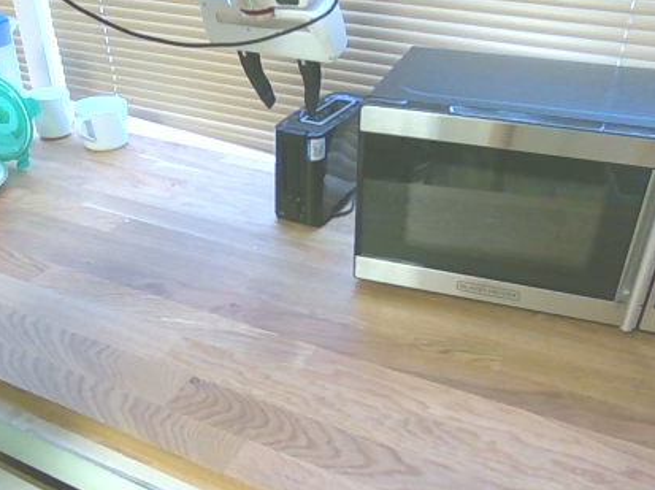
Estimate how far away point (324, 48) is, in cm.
74.4
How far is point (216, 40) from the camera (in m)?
0.822
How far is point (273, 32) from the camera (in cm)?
76.4
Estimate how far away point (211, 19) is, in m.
0.798
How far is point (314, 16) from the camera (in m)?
0.708
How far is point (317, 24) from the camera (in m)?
0.719
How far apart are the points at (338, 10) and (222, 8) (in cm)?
15.5
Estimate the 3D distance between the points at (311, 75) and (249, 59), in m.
0.094
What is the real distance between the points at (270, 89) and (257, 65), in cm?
4.8
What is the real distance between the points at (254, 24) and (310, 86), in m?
0.104
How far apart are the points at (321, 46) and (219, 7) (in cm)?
14.3
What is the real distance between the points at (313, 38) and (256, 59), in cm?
12.0
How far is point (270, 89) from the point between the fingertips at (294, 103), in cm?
4.2
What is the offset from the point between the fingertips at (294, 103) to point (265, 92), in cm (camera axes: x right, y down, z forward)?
-4.0, -1.6, 0.2
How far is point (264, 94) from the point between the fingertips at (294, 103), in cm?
4.4
